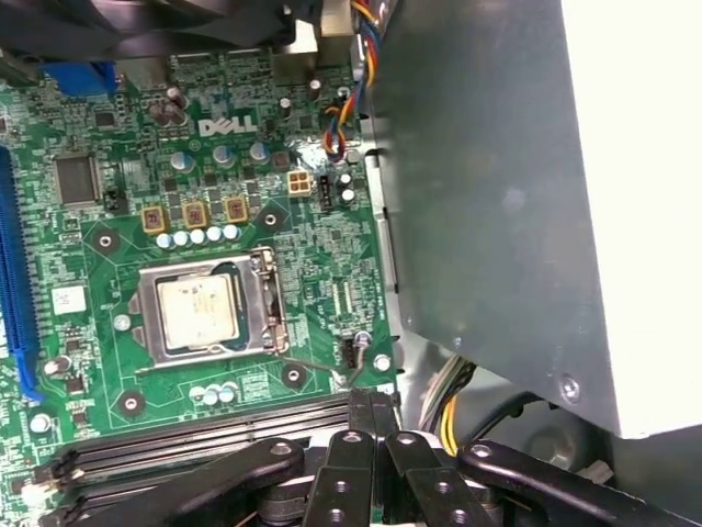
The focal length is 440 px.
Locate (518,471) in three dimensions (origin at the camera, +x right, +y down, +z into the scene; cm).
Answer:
(3.8, 4.5, 9.8)

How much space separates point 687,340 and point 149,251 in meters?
0.198

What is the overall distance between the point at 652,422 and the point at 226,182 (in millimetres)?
183

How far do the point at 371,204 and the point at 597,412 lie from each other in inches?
5.91

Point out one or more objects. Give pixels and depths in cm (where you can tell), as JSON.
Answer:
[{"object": "green circuit board", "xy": [319, 247], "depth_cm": 21.1}, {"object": "thin wire latch lever", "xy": [313, 363]}, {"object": "cpu", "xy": [199, 313], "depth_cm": 19.8}]

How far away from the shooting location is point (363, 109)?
22.3 cm

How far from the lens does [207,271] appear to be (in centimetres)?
19.9

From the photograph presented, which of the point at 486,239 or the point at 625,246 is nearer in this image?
the point at 625,246

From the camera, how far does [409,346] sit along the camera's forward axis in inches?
8.94

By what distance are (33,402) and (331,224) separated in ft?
0.518

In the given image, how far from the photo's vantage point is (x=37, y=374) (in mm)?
193

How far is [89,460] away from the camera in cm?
19.1

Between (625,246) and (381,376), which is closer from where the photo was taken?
(625,246)

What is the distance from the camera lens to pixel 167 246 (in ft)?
0.640

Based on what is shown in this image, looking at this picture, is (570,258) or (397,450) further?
(397,450)

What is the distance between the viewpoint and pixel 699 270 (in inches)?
3.05

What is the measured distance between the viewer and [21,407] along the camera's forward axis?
193mm

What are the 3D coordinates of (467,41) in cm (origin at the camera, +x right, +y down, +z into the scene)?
(3.0, -5.9, 11.0)
